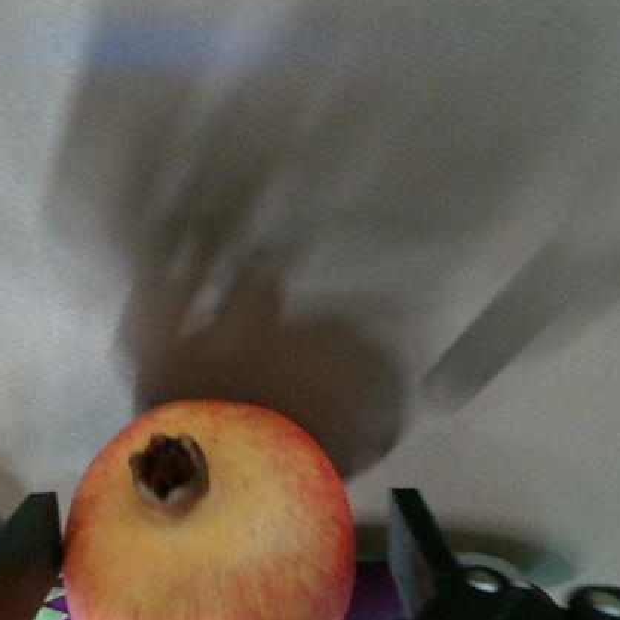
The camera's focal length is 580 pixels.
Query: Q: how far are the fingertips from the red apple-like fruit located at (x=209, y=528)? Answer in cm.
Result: about 3.9 centimetres
